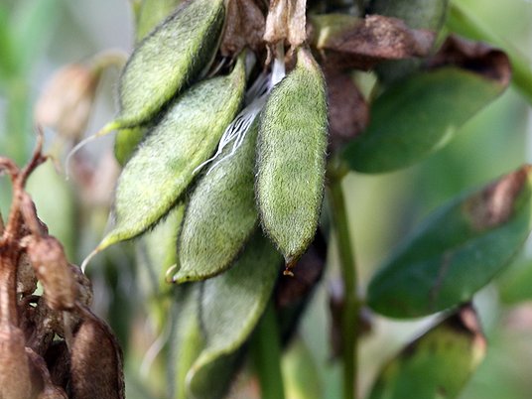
Looking at the picture, what's the actual width of the green seed pod at [292, 158]? Answer in metres. -> 0.006
length the green seed pod at [292, 158] please
Answer in metres. -> 0.018
So how far away from us is the green seed pod at [292, 158] in this picture? Answer in metres. -> 0.152
